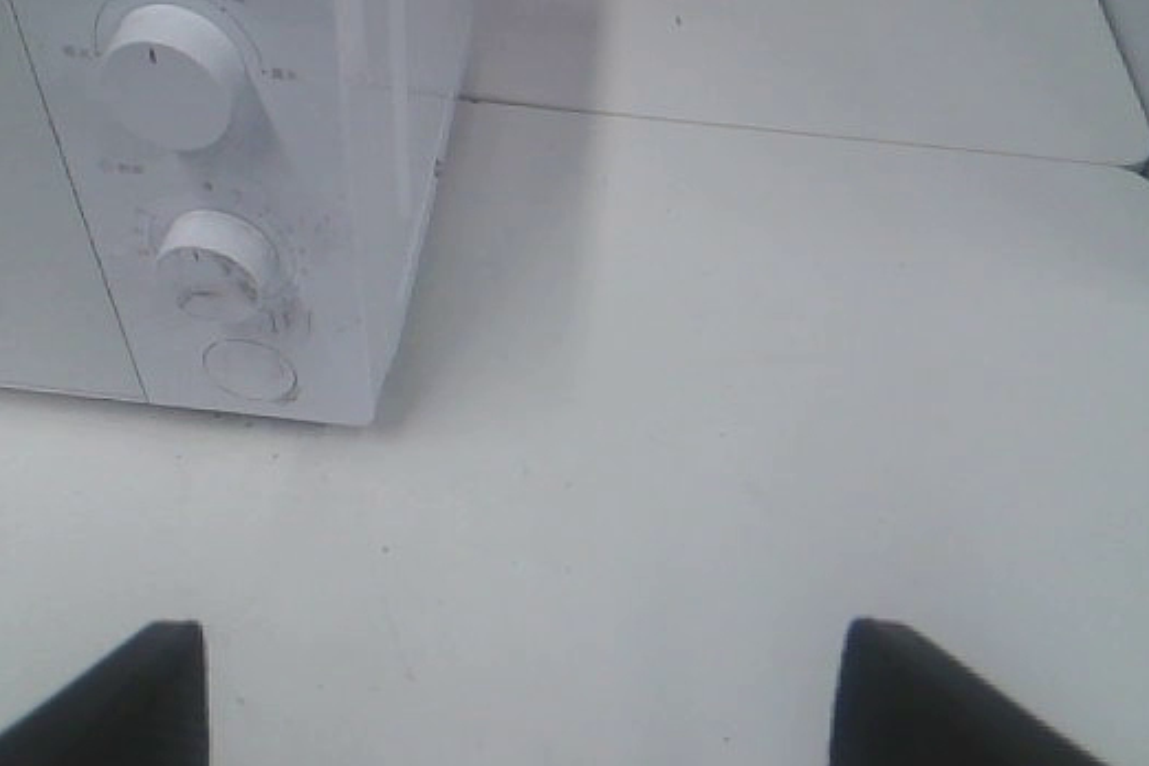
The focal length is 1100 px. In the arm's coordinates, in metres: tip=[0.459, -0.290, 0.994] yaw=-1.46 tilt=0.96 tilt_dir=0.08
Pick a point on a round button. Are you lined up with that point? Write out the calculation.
Round button: at (170, 69)
Where the gripper would land if it went straight down: below the image
Offset right in the image ~ -0.089 m
Offset up in the image ~ 0.205 m
Image right, in the arm's axes = (cos(yaw), sin(yaw)) = (cos(-1.46), sin(-1.46)) = (0.111, -0.994)
Image up, in the arm's axes = (-sin(yaw), cos(yaw)) = (0.994, 0.111)
Move = offset right * image right + offset up * image up = -0.089 * (0.111, -0.994) + 0.205 * (0.994, 0.111) = (0.194, 0.111) m
Goal = tip + move = (0.459, -0.290) + (0.194, 0.111) = (0.653, -0.179) m
Length of the move = sqrt(0.194**2 + 0.111**2) = 0.224 m
Lined up (within 0.02 m)? 0.224 >= 0.02, so no
